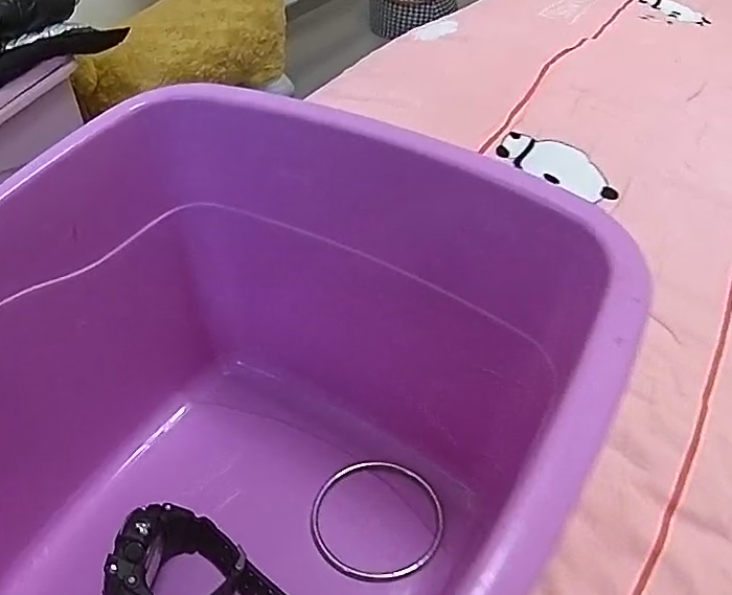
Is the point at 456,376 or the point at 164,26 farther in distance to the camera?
the point at 164,26

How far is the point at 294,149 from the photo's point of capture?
0.942 ft

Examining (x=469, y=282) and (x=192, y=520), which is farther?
(x=192, y=520)

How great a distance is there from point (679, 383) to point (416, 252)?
0.228 m

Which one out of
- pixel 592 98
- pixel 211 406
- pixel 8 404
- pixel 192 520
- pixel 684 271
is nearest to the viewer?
pixel 8 404

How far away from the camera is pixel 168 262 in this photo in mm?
343

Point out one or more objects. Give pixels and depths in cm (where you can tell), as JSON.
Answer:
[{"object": "purple plastic tub", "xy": [625, 304], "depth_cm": 19.8}, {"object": "black wristwatch", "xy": [176, 576], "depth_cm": 30.3}, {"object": "thin silver bangle", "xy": [380, 519]}]

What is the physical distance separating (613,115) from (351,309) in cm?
44.9

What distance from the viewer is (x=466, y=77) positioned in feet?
2.196

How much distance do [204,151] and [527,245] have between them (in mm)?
163

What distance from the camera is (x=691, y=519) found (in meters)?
0.329

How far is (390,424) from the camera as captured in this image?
0.362 metres

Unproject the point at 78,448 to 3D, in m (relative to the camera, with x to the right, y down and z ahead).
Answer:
(-0.160, 0.080, 0.326)

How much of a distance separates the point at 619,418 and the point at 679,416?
0.044 m

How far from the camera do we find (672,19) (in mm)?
844

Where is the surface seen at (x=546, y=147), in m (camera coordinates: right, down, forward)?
(0.168, -0.145, 0.574)

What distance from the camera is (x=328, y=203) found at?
0.971ft

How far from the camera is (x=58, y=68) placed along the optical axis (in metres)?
0.961
